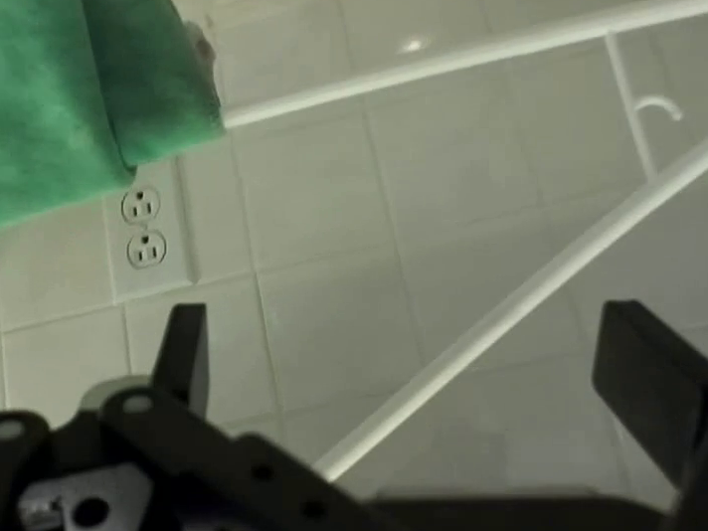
- which one is more distant point column 406, row 44 or point column 601, row 339
Return JSON.
- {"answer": "point column 406, row 44"}
- Estimate the camera's range to point column 600, row 274. Report lengths in mm. Return JSON.
- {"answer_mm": 529}
- What's the range from the camera to point column 585, row 93 (mm)? Return JSON.
- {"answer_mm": 566}
- I want to know how far point column 161, row 294 is from the camera. Report lengths in mm. Return JSON.
- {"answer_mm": 560}
- What distance separates point column 428, row 167 from the camera (mm)? Return JSON.
- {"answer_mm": 564}
- Depth to point column 335, row 233, please. Report lengths in mm. Return JSON.
- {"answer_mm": 559}
